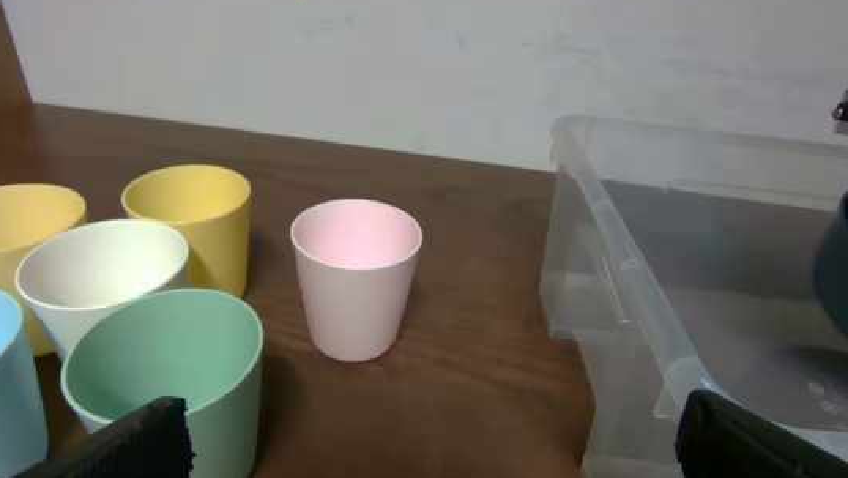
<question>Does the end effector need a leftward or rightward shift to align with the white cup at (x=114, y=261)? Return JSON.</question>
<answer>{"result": "left"}</answer>
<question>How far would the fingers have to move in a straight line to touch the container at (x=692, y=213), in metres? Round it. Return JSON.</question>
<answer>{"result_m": 0.36}</answer>
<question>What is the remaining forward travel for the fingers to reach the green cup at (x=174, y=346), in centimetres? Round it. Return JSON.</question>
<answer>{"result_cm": 13}</answer>
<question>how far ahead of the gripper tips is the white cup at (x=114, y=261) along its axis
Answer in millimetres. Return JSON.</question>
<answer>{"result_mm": 185}</answer>
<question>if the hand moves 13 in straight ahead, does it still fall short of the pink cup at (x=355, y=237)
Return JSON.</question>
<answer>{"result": false}</answer>
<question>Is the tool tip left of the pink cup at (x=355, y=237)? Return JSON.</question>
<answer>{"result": false}</answer>
